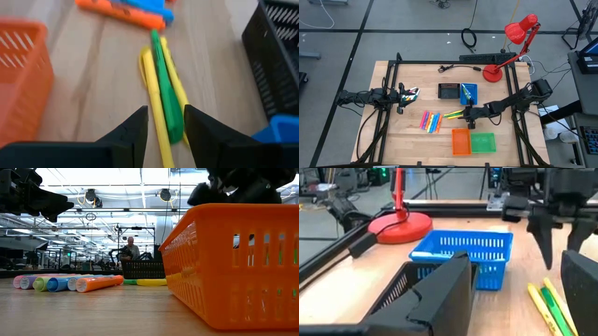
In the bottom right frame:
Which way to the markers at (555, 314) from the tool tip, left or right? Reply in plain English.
Compared with the jaws, the markers at (555, 314) is off to the right.
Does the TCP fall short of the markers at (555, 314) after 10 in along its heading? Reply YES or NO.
NO
